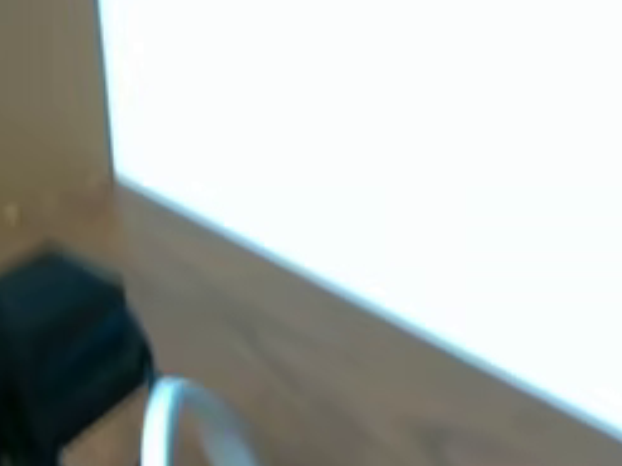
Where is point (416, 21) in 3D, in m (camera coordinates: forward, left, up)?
(0.633, -0.072, 0.150)

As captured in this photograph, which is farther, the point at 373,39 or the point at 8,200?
the point at 8,200

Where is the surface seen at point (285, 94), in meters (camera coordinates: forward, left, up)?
(0.740, 0.025, 0.120)

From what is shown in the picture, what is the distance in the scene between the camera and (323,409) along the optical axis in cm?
65.4

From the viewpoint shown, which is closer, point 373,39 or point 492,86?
point 492,86

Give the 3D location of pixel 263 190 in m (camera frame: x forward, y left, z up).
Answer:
(0.798, 0.048, 0.040)

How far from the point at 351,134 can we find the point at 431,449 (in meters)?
0.26

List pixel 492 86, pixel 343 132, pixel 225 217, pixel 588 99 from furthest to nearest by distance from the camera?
pixel 225 217, pixel 343 132, pixel 492 86, pixel 588 99

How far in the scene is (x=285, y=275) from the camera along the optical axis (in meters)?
0.82

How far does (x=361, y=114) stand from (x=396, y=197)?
0.238 feet

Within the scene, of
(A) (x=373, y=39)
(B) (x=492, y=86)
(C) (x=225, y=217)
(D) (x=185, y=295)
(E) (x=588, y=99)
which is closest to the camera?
(E) (x=588, y=99)

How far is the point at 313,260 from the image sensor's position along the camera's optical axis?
78.3cm

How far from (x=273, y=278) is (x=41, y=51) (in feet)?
1.10

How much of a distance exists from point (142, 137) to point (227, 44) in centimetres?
18.2

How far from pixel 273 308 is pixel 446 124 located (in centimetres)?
23.6

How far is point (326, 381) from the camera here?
68.2cm

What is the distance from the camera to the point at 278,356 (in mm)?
710

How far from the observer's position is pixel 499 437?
0.64 metres

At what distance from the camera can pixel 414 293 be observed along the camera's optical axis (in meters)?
0.71

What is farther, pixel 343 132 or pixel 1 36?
pixel 1 36

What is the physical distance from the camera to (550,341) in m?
0.64

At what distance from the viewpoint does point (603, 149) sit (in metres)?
0.57

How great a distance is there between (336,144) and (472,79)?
140 mm
